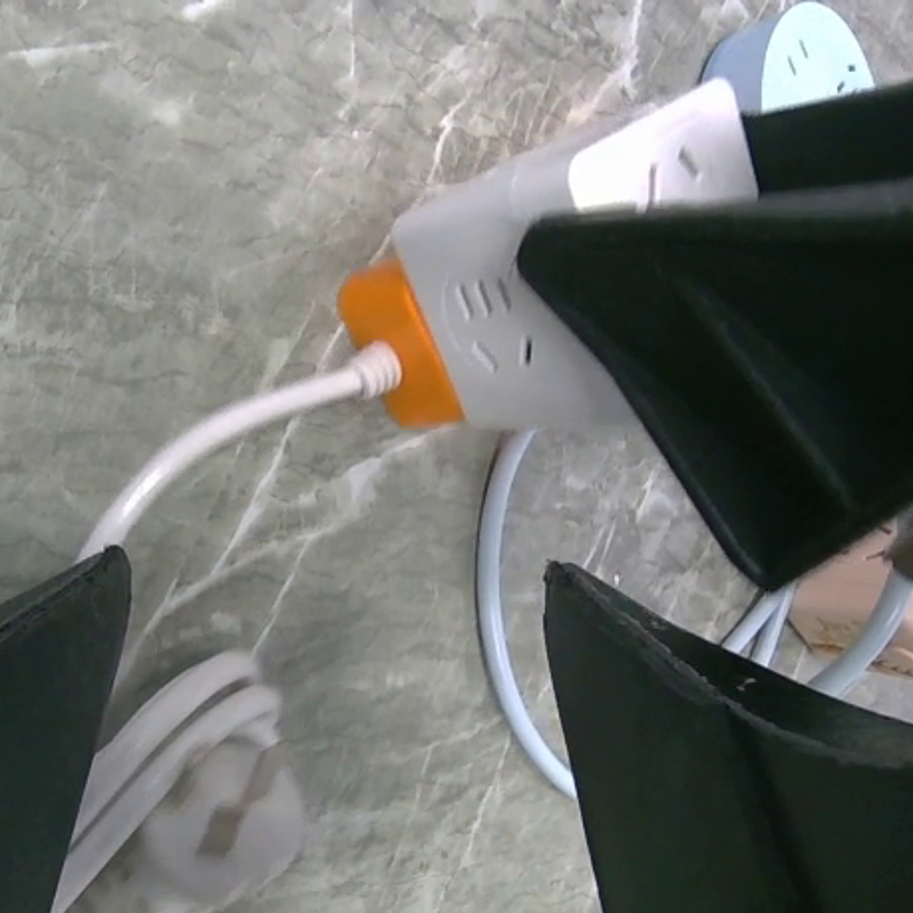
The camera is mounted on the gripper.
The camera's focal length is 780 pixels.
Horizontal direction the beige cube plug at (834, 601) must be moved in the image to align with the gripper: left.
The position of the round blue socket hub at (798, 58), relative to the beige cube plug at (834, 601) in the camera's left/right, up/down and forward/back directions, is 3.2 centimetres left, 21.9 centimetres up and 3.1 centimetres back.
